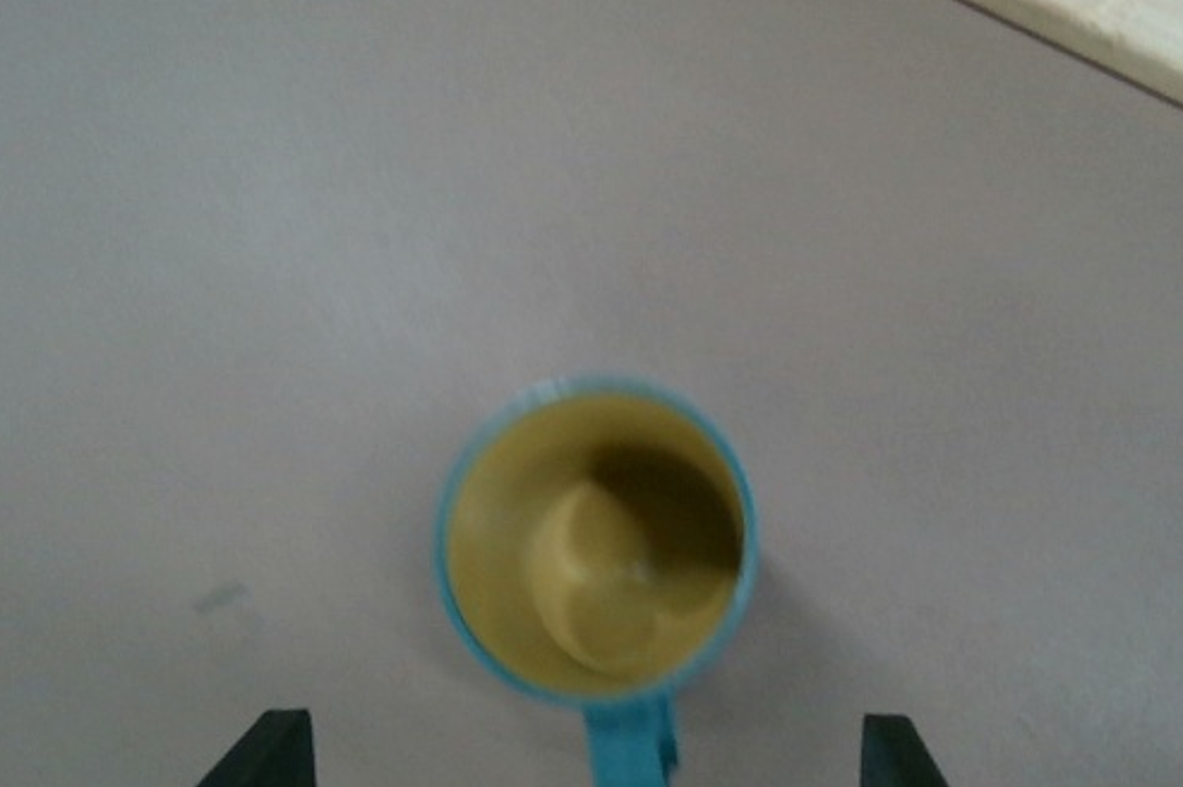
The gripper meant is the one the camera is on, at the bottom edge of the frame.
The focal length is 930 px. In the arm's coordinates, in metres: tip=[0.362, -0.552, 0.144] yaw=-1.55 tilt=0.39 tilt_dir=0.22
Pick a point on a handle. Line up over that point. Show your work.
Handle: at (629, 735)
Spot straight below the gripper: (629, 746)
Gap right in the picture ≈ 0.000 m
Gap up in the picture ≈ 0.003 m
Picture right, in the arm's axes = (cos(yaw), sin(yaw)) = (cos(-1.55), sin(-1.55)) = (0.021, -1.000)
Picture up, in the arm's axes = (-sin(yaw), cos(yaw)) = (1.000, 0.021)
Move = gap right * picture right + gap up * picture up = 0.000 * (0.021, -1.000) + 0.003 * (1.000, 0.021) = (0.003, 0.000) m
Goal = tip + move = (0.362, -0.552) + (0.003, 0.000) = (0.365, -0.552) m
Distance to move = sqrt(0.003^2 + 0.000^2) = 0.003 m
Lined up before the move (within 0.02 m)? 0.003 < 0.02, so yes
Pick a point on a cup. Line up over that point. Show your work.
Cup: at (598, 514)
Spot straight below the gripper: (629, 746)
Gap right in the picture ≈ -0.018 m
Gap up in the picture ≈ 0.074 m
Picture right, in the arm's axes = (cos(yaw), sin(yaw)) = (cos(-1.55), sin(-1.55)) = (0.021, -1.000)
Picture up, in the arm's axes = (-sin(yaw), cos(yaw)) = (1.000, 0.021)
Move = gap right * picture right + gap up * picture up = -0.018 * (0.021, -1.000) + 0.074 * (1.000, 0.021) = (0.074, 0.020) m
Goal = tip + move = (0.362, -0.552) + (0.074, 0.020) = (0.436, -0.532) m
Distance to move = sqrt(0.074^2 + 0.020^2) = 0.077 m
Lined up before the move (within 0.02 m)? 0.077 >= 0.02, so no
